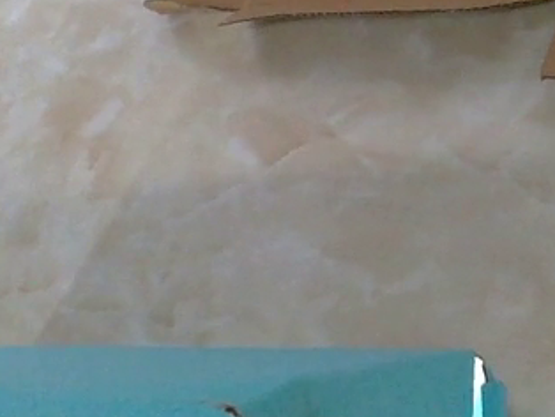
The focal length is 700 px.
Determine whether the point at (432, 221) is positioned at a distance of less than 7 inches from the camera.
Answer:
no
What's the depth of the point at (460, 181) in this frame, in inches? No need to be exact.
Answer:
about 10 inches
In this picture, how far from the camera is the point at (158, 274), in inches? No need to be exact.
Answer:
about 11 inches
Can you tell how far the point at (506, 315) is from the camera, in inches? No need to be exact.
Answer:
about 9 inches
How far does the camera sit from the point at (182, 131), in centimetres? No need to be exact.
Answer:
about 32 centimetres
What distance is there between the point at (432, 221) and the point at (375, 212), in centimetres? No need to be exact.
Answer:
about 2 centimetres
